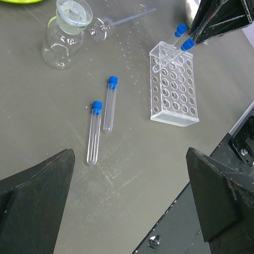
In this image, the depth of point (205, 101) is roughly 42.0 cm.
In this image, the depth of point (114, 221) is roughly 26.4 cm.
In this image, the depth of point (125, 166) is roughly 29.4 cm.
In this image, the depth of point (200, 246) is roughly 31.3 cm.
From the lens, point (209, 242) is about 10.5 cm away.
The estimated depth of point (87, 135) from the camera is 27.8 cm.
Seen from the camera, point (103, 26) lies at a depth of 34.0 cm.
